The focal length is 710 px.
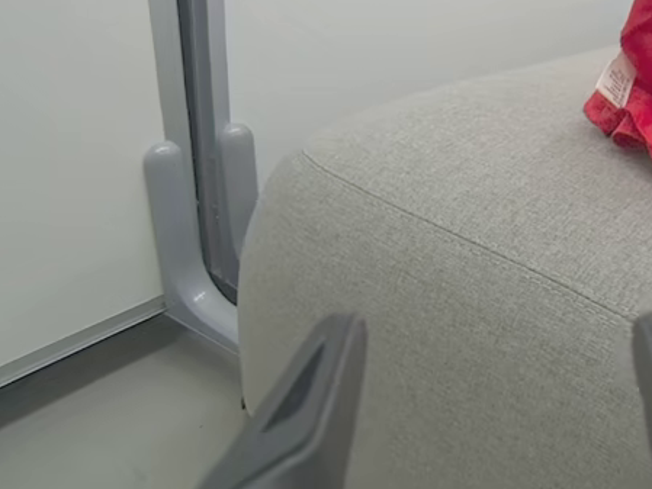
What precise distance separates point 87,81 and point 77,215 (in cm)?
11.7

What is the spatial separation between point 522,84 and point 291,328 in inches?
9.86

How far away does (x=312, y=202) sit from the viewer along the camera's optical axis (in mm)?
453

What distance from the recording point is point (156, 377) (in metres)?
0.797

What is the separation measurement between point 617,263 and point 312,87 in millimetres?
548

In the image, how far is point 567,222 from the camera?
35.3 cm

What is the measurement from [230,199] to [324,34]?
0.203m

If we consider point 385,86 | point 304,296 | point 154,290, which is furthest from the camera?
point 385,86

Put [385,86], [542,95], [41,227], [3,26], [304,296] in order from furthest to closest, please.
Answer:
[385,86] → [41,227] → [3,26] → [542,95] → [304,296]

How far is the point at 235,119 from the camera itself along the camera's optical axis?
770mm

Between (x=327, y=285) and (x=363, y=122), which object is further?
(x=363, y=122)

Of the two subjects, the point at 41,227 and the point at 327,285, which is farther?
the point at 41,227

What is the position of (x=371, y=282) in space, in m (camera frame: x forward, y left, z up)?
(0.408, -0.026, -0.021)

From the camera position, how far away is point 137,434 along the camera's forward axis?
0.724m

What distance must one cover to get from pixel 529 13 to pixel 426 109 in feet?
2.104

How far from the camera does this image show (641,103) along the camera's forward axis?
39.1 centimetres

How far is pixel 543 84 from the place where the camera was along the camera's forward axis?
0.524m

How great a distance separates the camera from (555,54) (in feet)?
3.685

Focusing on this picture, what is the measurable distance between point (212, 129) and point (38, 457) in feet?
1.117

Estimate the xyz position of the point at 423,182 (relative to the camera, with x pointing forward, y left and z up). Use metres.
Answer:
(0.413, -0.056, 0.036)

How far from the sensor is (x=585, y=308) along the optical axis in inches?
12.49

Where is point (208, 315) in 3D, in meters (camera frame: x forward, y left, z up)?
(0.773, 0.114, -0.073)

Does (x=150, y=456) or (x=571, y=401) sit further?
(x=150, y=456)
